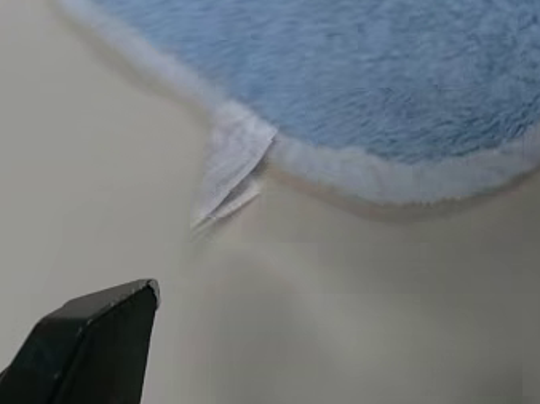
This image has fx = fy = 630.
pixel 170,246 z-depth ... 179 mm
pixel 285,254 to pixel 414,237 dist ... 34 mm
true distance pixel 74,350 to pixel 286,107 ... 110 mm
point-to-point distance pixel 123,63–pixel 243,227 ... 83 mm
